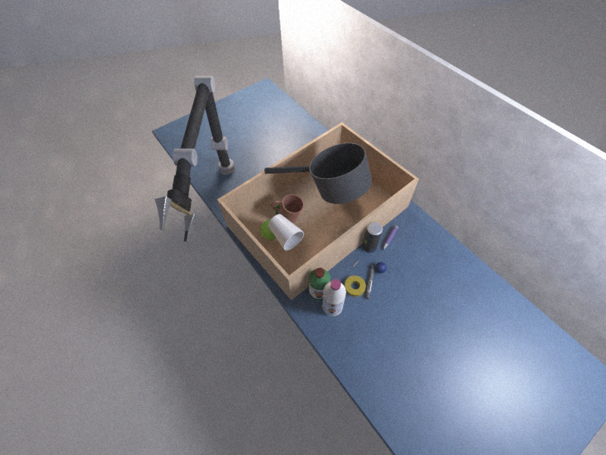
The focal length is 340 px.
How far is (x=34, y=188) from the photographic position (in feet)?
7.696

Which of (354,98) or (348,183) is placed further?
(354,98)

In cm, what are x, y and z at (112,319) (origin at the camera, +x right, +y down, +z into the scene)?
(-102.4, 49.5, 183.9)

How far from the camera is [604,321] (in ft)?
3.583

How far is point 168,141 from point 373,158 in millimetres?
951

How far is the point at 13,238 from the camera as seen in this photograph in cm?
213.1

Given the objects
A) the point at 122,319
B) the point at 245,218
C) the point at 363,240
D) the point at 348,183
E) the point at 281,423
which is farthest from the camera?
the point at 122,319

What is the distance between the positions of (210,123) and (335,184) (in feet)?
1.759

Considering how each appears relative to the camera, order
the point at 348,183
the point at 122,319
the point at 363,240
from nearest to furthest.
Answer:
1. the point at 348,183
2. the point at 363,240
3. the point at 122,319

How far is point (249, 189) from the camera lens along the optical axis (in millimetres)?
1263

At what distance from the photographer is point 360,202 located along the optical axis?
4.539 ft

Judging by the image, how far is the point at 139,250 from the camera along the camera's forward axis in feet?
6.771

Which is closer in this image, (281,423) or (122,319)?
(281,423)

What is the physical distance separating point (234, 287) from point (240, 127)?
34.13 inches

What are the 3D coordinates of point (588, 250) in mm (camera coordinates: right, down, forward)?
(845, 68, 1013)

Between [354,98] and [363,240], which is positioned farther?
[354,98]

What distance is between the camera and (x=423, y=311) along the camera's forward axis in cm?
114.0

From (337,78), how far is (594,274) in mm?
1208

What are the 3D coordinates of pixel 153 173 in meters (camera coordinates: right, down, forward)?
(-1.047, -0.379, 2.396)

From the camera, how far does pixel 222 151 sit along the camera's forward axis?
138.1 cm

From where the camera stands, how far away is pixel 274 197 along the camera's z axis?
1.406 metres

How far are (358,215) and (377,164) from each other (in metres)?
0.214

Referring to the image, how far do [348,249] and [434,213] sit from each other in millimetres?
520
